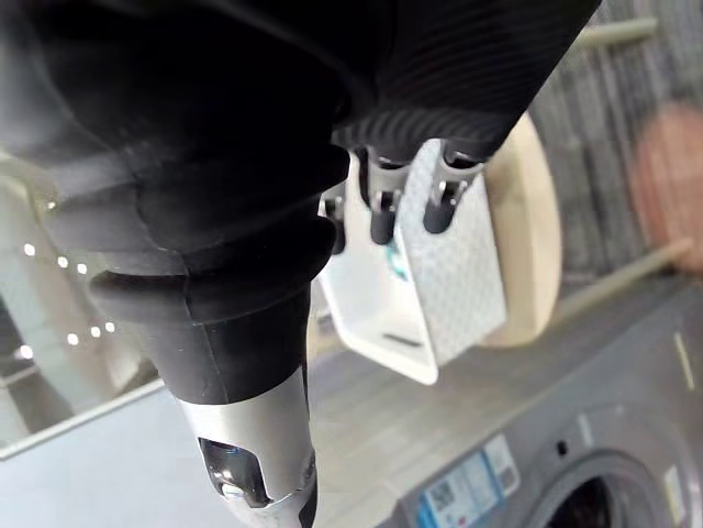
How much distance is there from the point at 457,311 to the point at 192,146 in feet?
1.33

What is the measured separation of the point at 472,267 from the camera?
413mm

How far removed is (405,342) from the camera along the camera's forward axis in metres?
0.54

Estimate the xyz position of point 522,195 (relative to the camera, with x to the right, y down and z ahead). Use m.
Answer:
(0.214, -0.099, 0.390)

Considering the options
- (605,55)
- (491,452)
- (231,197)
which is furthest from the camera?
(605,55)

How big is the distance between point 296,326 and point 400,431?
452 mm

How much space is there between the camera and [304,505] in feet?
0.30

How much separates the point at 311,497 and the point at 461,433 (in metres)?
0.38

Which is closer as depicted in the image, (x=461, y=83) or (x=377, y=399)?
(x=461, y=83)

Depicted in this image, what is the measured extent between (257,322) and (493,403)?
1.538ft

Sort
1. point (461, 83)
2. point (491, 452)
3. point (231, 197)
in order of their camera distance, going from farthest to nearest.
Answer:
point (491, 452) → point (461, 83) → point (231, 197)

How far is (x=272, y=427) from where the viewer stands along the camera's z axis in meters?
0.07

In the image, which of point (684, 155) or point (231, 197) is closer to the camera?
point (231, 197)

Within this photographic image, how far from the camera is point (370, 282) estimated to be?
616 mm

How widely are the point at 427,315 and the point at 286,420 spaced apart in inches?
12.99

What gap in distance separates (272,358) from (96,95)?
0.162ft

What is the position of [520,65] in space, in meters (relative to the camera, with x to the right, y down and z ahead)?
(0.037, -0.044, 0.067)

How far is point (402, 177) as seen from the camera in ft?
0.51

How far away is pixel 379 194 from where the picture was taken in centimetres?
16.7

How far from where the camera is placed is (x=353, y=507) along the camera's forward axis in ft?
1.20

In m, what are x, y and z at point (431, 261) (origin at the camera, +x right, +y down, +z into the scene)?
(0.103, -0.020, 0.383)

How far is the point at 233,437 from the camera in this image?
7.1cm

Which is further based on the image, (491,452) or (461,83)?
(491,452)
